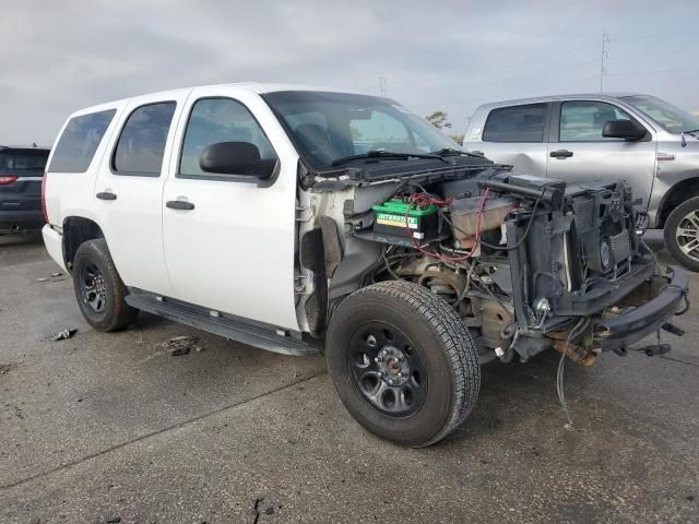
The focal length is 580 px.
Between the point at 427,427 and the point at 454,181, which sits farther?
the point at 454,181

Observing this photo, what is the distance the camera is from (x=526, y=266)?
8.96ft

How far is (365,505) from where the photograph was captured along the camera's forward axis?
258 cm

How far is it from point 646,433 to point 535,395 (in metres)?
0.68

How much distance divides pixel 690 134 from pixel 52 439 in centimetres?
674

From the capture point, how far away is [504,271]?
9.32ft

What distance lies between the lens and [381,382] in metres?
3.13

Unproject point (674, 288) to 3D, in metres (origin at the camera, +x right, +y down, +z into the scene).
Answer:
(1.86, 0.15, 3.30)

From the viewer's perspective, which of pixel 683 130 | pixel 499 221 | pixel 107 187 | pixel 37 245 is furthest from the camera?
pixel 37 245

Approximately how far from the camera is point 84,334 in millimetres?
5168

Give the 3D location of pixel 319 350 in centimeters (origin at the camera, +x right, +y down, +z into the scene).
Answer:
(-18, 53, 342)

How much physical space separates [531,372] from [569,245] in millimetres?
1385

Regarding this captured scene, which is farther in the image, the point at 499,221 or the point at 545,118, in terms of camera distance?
the point at 545,118

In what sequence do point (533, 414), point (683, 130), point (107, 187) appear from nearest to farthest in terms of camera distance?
1. point (533, 414)
2. point (107, 187)
3. point (683, 130)

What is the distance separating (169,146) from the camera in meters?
4.04

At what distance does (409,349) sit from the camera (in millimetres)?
2984

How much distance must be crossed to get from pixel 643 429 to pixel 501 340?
0.98 m

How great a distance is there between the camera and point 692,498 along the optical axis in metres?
2.53

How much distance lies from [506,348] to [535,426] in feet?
2.12

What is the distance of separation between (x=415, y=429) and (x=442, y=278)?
2.67 feet

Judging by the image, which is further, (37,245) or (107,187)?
(37,245)

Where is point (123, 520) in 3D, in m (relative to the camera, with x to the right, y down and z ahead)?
(-0.99, 1.13, 2.53)

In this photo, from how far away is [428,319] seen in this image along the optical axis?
2.79 metres
